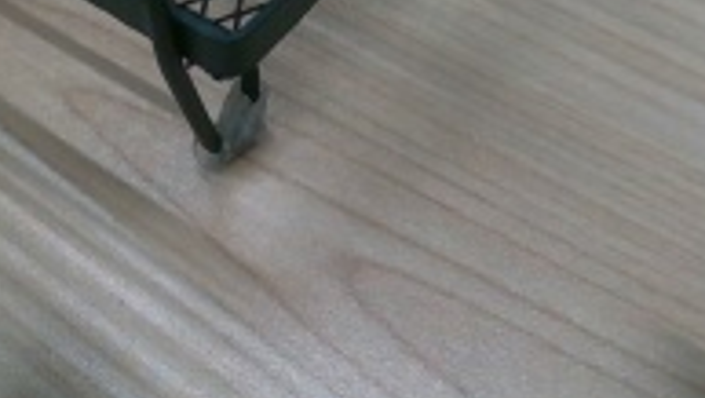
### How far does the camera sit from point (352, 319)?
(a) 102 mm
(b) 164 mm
(a)

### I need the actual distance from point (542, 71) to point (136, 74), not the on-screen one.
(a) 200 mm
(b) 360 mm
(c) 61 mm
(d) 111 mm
(c)

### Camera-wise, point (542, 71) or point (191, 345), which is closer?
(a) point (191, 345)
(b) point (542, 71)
(a)

